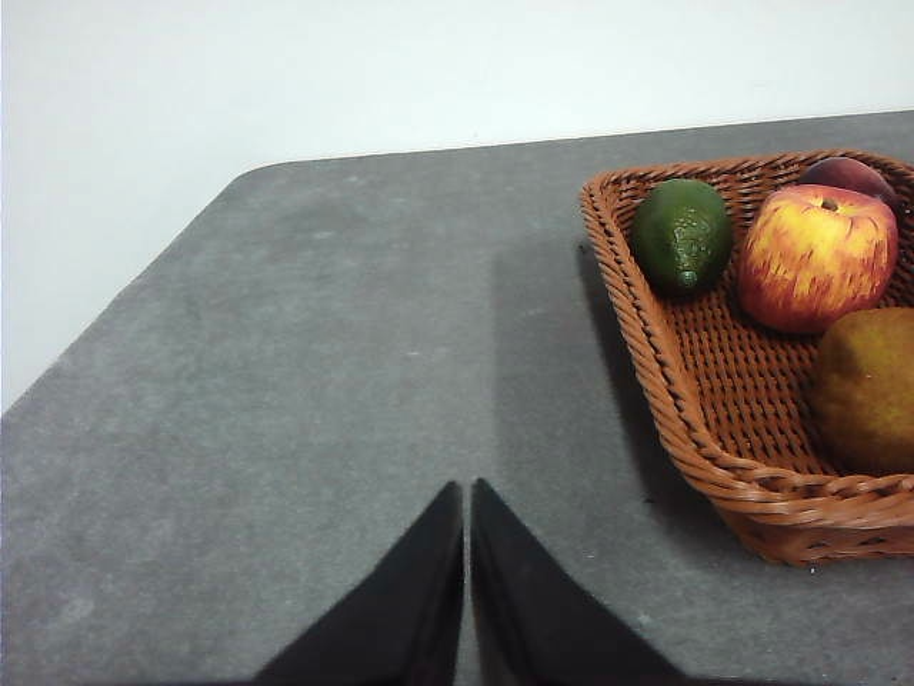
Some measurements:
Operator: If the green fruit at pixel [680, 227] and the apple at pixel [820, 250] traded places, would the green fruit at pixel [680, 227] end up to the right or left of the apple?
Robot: right
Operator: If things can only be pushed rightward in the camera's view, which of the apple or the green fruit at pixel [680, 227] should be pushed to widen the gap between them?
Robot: the apple
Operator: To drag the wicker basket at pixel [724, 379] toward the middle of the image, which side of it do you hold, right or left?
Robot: left
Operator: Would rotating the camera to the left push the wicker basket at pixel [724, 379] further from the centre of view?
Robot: yes
